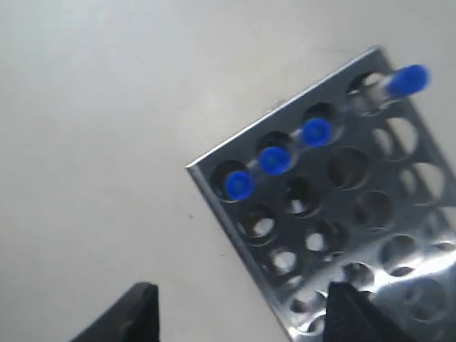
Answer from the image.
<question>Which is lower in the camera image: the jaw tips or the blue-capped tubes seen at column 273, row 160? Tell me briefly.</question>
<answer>The jaw tips are lower in the camera image.</answer>
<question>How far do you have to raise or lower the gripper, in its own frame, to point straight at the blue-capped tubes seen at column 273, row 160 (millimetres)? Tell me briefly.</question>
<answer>Go 22 millimetres up.</answer>
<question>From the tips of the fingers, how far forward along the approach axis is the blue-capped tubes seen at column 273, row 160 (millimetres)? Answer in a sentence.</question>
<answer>The axial distance from the jaws to the blue-capped tubes seen at column 273, row 160 is 76 millimetres.</answer>
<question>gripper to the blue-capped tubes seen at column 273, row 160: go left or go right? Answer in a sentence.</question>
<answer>Aligning the TCP with the blue-capped tubes seen at column 273, row 160 requires a shift to the right.</answer>
